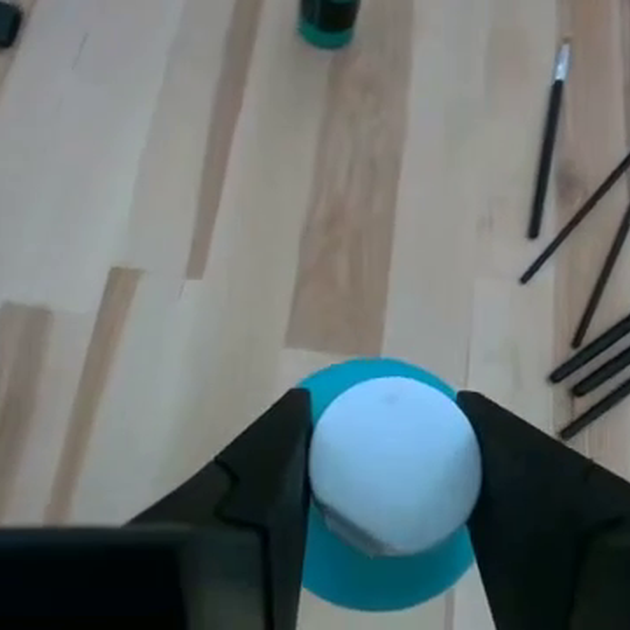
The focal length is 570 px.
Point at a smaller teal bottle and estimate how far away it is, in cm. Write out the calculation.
Pixel: (324, 37)
Endpoints: (300, 24), (354, 24)
Span in pixels = 354 - 300 = 54 px
Physical span ≈ 3.0 cm
Depth = focal length * physical span / span in pixels = 570 * 3.0 / 54 = 31.7 cm
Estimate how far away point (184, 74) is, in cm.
31.0
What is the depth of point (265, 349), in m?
0.270
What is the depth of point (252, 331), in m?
0.272
